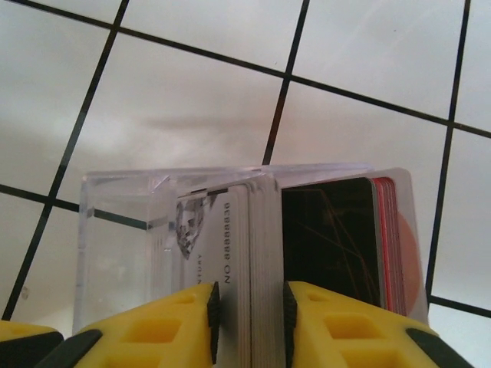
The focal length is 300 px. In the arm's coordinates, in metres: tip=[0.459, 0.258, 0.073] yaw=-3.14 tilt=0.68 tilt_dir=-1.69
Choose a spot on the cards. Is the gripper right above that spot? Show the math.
Cards: at (259, 230)
Where the gripper would land: (251, 299)
Offset right in the image ≈ 0.002 m
Offset up in the image ≈ 0.021 m
Image right, in the arm's axes = (cos(yaw), sin(yaw)) = (cos(-3.14), sin(-3.14)) = (-1.000, -0.002)
Image up, in the arm's axes = (-sin(yaw), cos(yaw)) = (0.002, -1.000)
Move = offset right × image right + offset up × image up = 0.002 × (-1.000, -0.002) + 0.021 × (0.002, -1.000) = (-0.002, -0.021) m
New position = tip + move = (0.459, 0.258) + (-0.002, -0.021) = (0.457, 0.237) m
Distance to move = √((-0.002)² + (-0.021)²) = 0.021 m
Lined up (within 0.02 m)? 0.021 ≥ 0.02, so no
